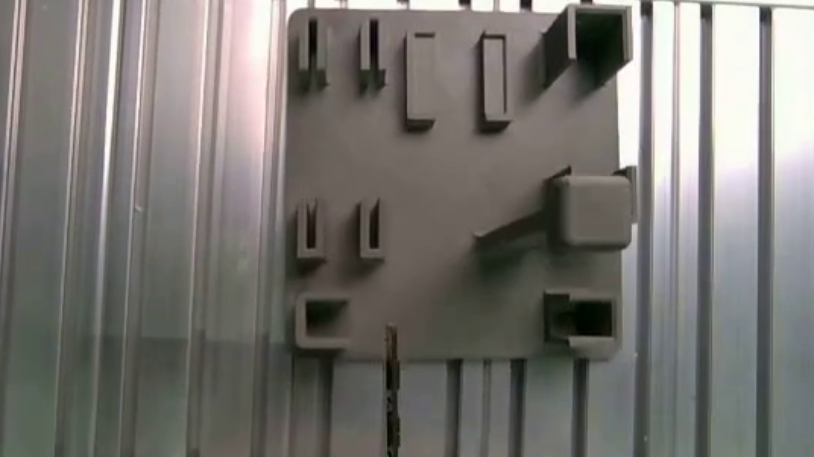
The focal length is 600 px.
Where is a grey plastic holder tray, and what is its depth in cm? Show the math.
Location: (460, 198)
Opposite edges: (457, 12), (460, 357)
Apparent size = sqrt((460 - 457)^2 + (357 - 12)^2) = 345 px
Physical size ≈ 21.4 cm
Depth = focal length * physical size / apparent size = 600 * 21.4 / 345 = 37.2 cm
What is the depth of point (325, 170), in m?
0.37
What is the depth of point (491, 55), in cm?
36.5
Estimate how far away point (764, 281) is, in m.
0.38
